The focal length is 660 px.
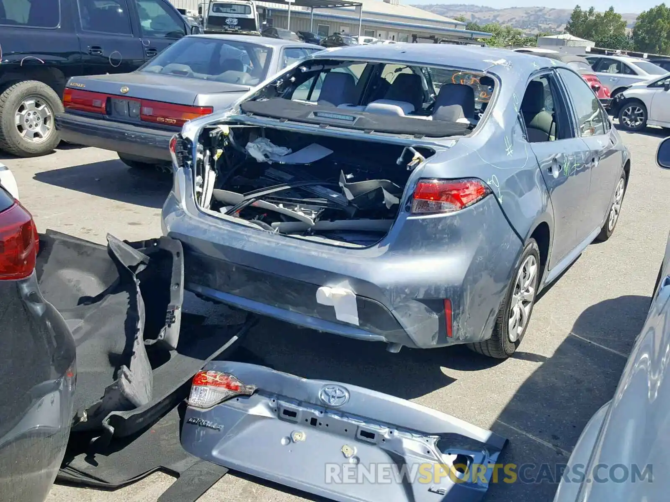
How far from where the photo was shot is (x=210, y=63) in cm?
709

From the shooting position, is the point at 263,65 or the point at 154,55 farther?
the point at 154,55

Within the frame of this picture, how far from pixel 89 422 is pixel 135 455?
27 centimetres

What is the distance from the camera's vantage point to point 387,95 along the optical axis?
16.3ft

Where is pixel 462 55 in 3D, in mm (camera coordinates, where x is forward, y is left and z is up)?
(4012, -777, 1194)

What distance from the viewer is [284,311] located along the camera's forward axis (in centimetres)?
321

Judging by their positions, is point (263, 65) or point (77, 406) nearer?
point (77, 406)

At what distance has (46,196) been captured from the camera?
21.2 ft

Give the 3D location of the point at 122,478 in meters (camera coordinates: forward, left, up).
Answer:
(2.64, 0.85, -0.91)

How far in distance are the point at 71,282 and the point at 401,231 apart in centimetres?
168

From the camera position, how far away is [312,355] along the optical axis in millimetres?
3807

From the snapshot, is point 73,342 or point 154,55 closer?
point 73,342

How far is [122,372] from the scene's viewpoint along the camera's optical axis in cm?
270

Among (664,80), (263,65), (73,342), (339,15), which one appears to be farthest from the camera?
(339,15)

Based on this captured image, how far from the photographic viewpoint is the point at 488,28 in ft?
228

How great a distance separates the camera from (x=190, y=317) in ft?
12.4

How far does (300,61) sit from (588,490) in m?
3.52

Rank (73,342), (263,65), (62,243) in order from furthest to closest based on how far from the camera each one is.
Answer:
1. (263,65)
2. (62,243)
3. (73,342)

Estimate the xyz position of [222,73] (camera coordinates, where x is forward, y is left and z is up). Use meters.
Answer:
(6.95, 1.19, 1.88)

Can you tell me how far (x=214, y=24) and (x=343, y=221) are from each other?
2094 cm

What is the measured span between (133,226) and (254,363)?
2672mm

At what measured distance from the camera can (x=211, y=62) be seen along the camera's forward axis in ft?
23.3

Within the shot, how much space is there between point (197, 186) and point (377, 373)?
1.45 meters
